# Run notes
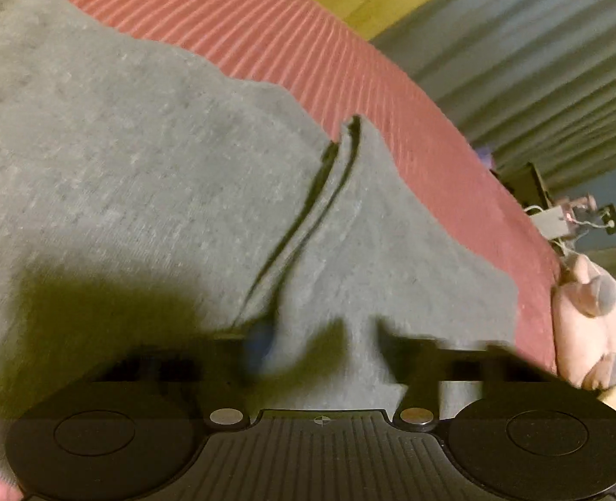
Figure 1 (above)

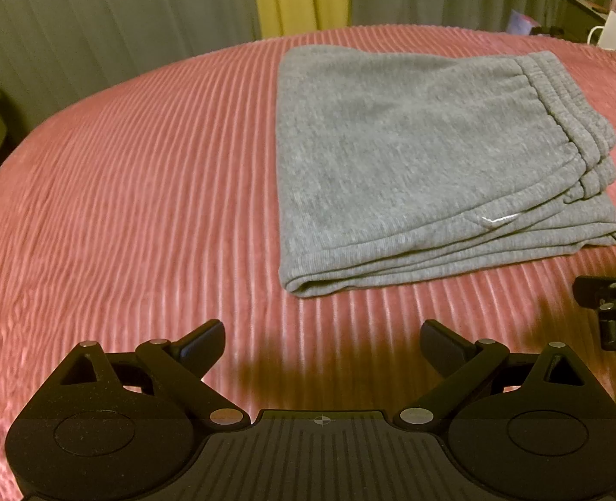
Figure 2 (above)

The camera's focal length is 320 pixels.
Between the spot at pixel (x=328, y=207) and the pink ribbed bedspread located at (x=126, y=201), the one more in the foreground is the spot at pixel (x=328, y=207).
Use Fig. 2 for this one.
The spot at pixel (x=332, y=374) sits 0.18 m from the camera.
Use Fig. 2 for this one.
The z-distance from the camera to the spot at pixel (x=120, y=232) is 0.25 m.
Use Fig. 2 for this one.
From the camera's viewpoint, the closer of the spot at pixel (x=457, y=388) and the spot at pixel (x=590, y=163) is the spot at pixel (x=457, y=388).
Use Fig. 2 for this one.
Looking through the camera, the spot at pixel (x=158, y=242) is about 0.24 m away.
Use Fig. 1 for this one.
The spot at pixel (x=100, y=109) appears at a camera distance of 0.13 m.
